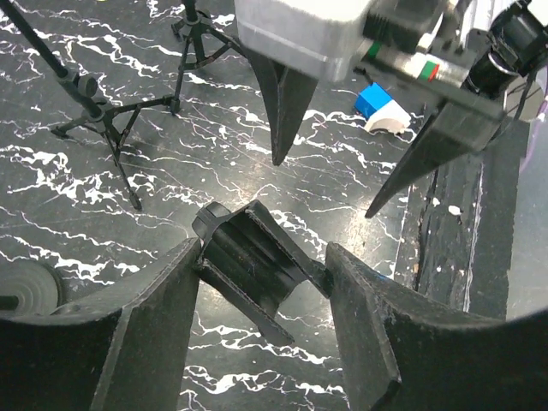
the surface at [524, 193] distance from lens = 19.3 in
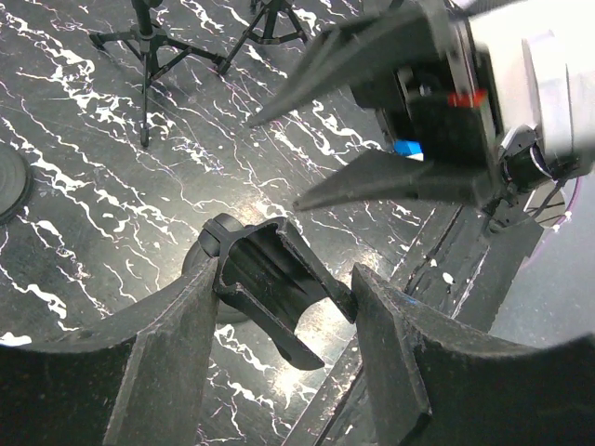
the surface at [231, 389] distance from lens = 16.1 in
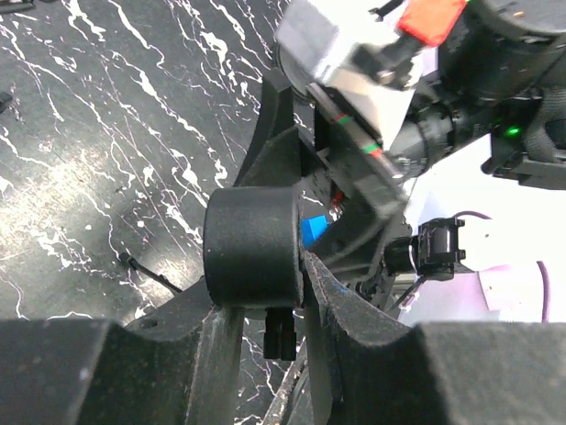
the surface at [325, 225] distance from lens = 19.4 in
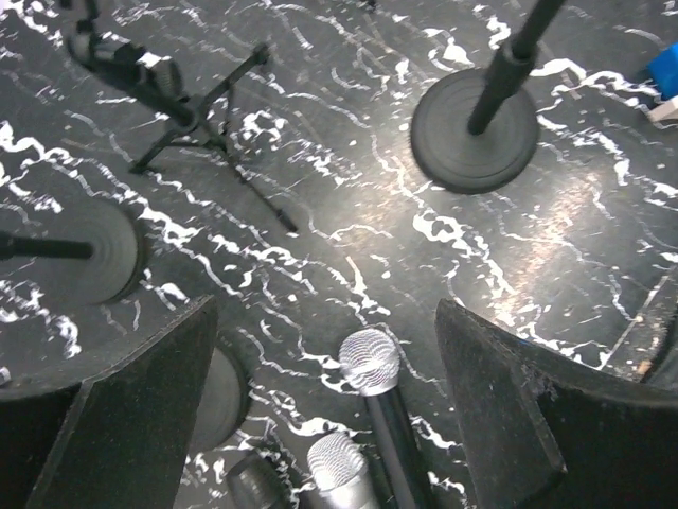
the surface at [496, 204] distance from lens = 14.5 in
